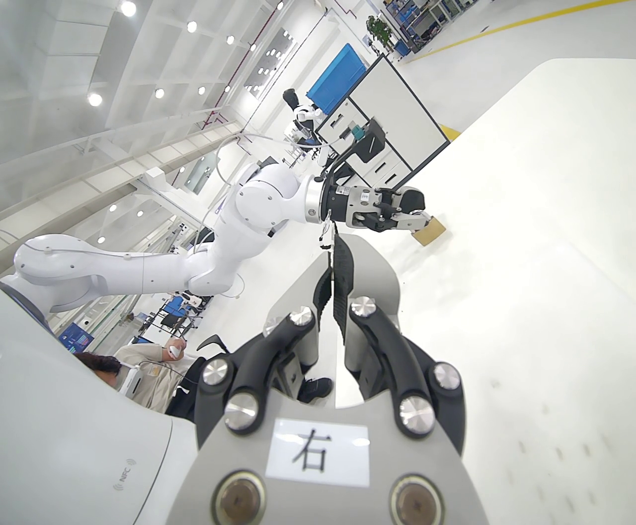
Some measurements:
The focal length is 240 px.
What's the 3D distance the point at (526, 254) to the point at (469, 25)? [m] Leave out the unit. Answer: 5.586
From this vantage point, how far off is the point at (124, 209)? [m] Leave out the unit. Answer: 4.579
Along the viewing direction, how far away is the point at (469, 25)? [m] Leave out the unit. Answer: 3.651
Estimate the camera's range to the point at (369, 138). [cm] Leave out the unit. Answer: 29.7
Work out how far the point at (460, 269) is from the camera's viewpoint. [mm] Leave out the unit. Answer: 310
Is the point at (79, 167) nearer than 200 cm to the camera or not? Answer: No
